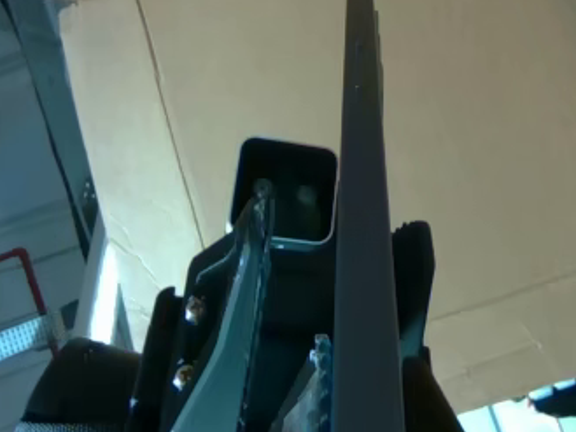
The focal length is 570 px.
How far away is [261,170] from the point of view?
0.23 m

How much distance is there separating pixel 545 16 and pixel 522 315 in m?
0.48

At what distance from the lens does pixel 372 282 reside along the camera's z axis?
0.259 feet

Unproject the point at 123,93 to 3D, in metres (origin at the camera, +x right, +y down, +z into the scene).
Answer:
(-0.251, -0.193, 0.932)

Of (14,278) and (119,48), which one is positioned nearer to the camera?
(119,48)

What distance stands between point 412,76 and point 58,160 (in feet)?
8.99

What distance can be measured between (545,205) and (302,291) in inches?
29.58

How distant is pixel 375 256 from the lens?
8.3 cm

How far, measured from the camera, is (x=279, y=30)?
88.7 centimetres

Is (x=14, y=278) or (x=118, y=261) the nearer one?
(x=118, y=261)

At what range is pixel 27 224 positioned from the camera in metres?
3.22

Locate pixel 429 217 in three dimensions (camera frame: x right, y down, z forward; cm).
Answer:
(22.4, 0.3, 87.2)

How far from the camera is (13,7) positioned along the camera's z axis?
3203mm

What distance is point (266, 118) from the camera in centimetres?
89.5

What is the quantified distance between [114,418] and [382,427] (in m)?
0.21

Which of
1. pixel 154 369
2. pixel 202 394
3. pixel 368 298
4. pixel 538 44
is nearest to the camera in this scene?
pixel 368 298

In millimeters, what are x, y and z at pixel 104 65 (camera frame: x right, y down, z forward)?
(-282, -239, 939)

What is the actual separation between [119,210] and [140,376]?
773 millimetres

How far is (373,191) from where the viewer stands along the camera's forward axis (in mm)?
93

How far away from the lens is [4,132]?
10.597 feet

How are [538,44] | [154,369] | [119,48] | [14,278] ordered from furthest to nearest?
1. [14,278]
2. [119,48]
3. [538,44]
4. [154,369]

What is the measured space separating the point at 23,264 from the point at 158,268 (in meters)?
2.57

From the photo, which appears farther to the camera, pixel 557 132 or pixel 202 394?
pixel 557 132
